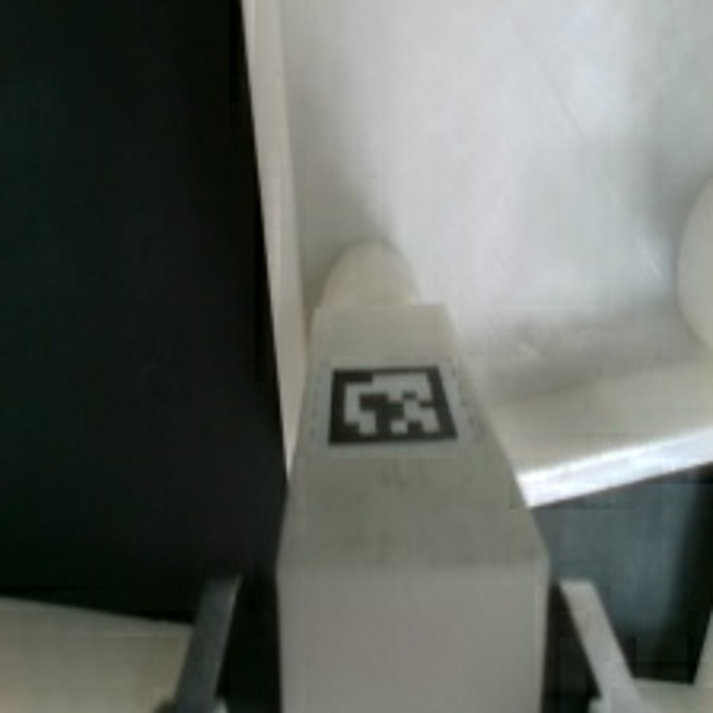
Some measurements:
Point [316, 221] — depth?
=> Roughly 5.8 inches.
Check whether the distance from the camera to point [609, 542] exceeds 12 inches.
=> No.
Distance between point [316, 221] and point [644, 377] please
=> Estimated: 4.5 inches.
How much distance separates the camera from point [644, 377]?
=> Its depth is about 6.7 inches.
